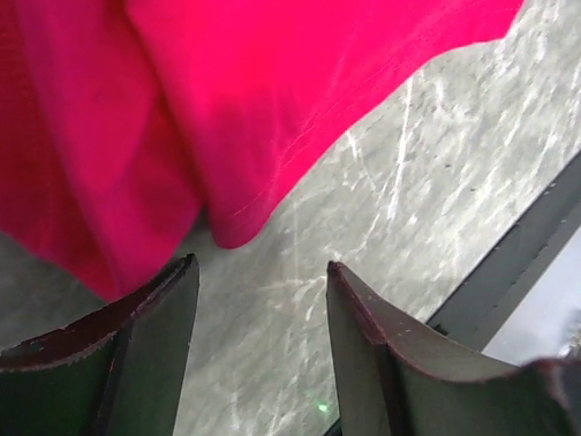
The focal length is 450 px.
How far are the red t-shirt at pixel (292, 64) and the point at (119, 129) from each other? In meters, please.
0.051
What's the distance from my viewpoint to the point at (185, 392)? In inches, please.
6.9
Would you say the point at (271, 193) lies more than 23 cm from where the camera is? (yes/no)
No
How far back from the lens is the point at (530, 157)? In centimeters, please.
32.3
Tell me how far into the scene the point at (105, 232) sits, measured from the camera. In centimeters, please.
10.6
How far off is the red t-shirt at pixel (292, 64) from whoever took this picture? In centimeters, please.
12.4
